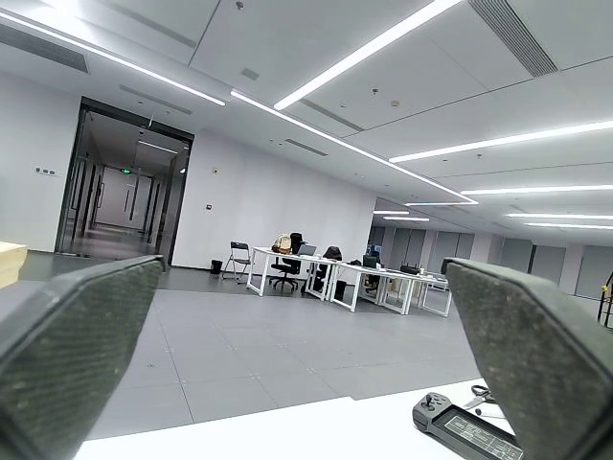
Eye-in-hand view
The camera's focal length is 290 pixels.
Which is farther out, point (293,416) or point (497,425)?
Comparing point (293,416) with point (497,425), the object at greater depth is point (497,425).

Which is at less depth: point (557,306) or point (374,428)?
Of point (557,306) and point (374,428), nearest the camera position is point (557,306).

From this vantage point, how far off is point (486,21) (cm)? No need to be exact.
The range from the camera to point (486,21) is 206 centimeters.

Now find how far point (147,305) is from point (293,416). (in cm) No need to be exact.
The segment joining point (293,416) and point (147,305) has a length of 51 centimeters.

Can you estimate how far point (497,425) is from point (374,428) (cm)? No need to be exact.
The direct distance between point (374,428) and point (497,425) works out to 29 centimeters.

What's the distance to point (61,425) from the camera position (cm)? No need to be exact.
Measured from the camera, point (61,425) is 7 centimeters away.

